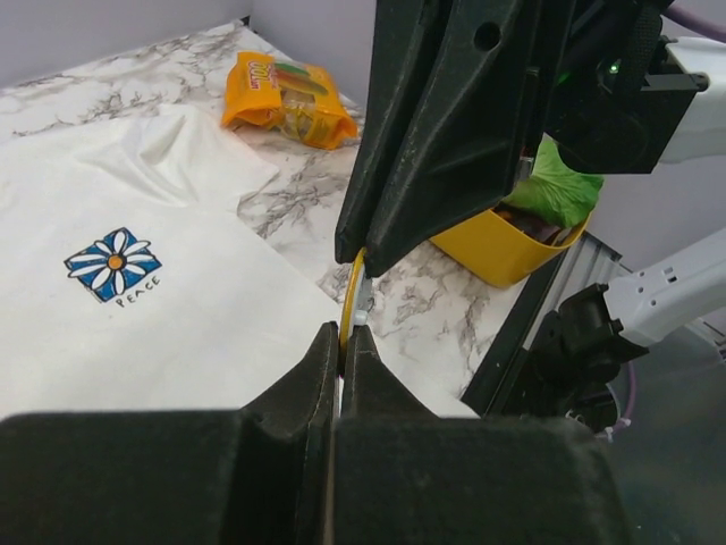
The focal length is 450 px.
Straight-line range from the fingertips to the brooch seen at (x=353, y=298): 0.019 meters.
